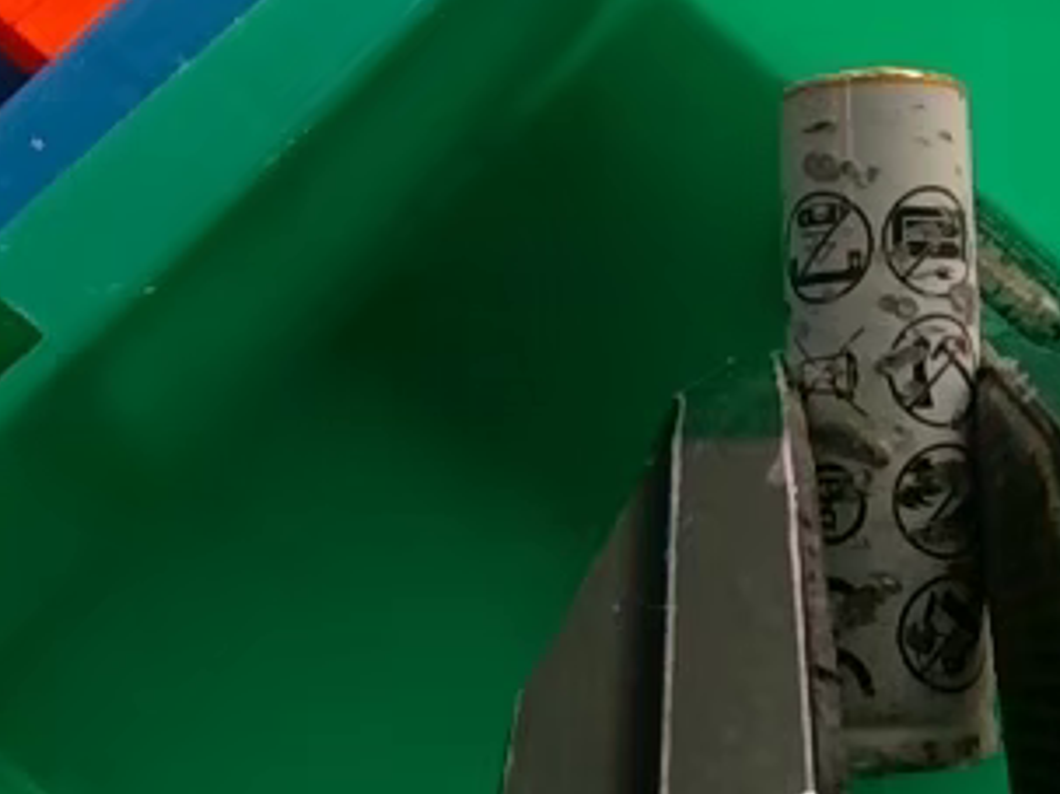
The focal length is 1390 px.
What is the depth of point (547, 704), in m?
0.067
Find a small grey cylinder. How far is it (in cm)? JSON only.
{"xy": [1037, 281], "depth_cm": 19.4}
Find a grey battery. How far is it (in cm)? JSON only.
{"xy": [876, 299], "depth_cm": 9.8}
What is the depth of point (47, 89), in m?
0.118
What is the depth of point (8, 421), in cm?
9.8
